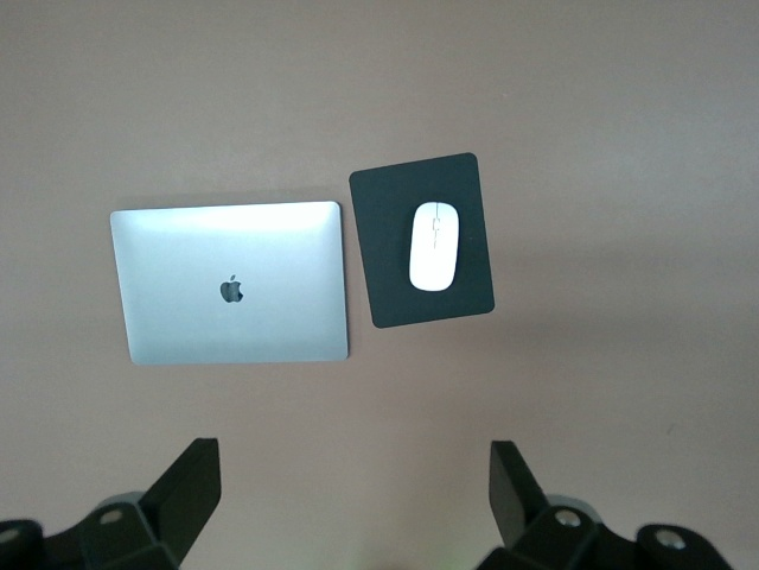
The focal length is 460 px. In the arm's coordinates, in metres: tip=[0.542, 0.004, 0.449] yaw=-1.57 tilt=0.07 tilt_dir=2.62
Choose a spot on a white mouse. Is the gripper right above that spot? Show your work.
White mouse: at (435, 219)
Spot straight below the gripper: (387, 286)
Error right in the picture ≈ 0.063 m
Error up in the picture ≈ 0.087 m
Picture right, in the arm's axes = (cos(yaw), sin(yaw)) = (cos(-1.57), sin(-1.57)) = (0.001, -1.000)
Picture up, in the arm's axes = (-sin(yaw), cos(yaw)) = (1.000, 0.001)
Move = error right × picture right + error up × picture up = 0.063 × (0.001, -1.000) + 0.087 × (1.000, 0.001) = (0.087, -0.063) m
Target = tip + move = (0.542, 0.004) + (0.087, -0.063) = (0.629, -0.059) m
Distance to move = √(0.087² + (-0.063)²) = 0.107 m
Lined up (within 0.02 m)? 0.107 ≥ 0.02, so no
